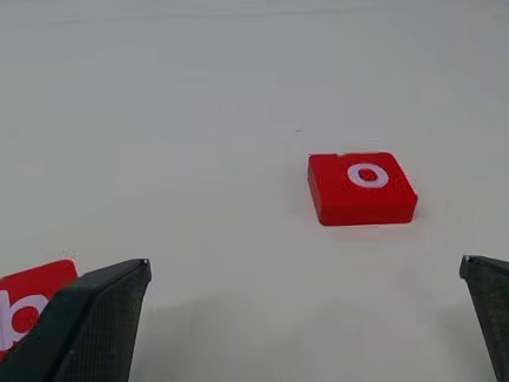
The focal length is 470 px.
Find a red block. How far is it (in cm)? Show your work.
Pixel: (355, 188)
Edge pixels: (311, 190), (411, 188)
Size in the image = √((411 − 311)² + (190 − 188)²) = 100 px
True size ≈ 3.3 cm
Depth = focal length × true size ÷ size in the image = 470 × 3.3 ÷ 100 = 15.5 cm
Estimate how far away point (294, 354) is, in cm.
11.5
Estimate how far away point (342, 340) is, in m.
0.12
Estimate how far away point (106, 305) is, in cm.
7.6
